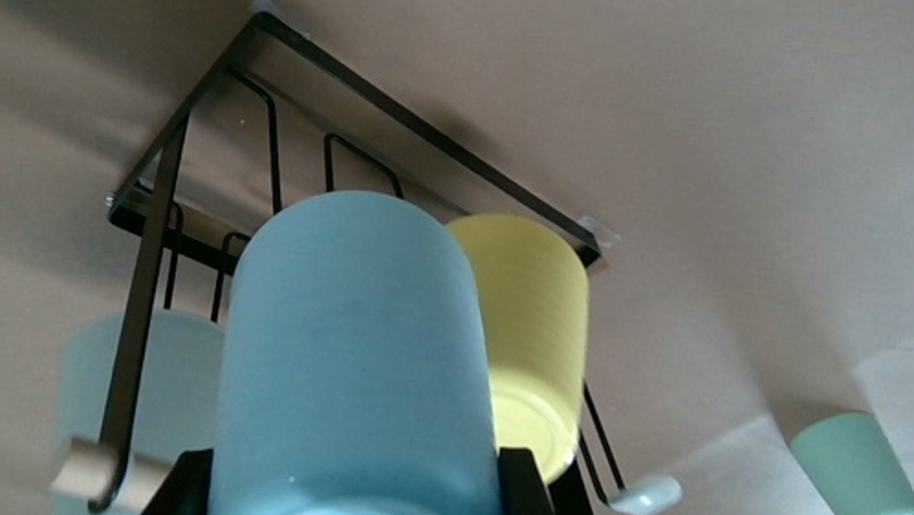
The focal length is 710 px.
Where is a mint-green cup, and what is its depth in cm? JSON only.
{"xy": [843, 451], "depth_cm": 56.3}
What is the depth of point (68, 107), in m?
0.313
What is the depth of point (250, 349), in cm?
16.1
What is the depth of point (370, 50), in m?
0.314
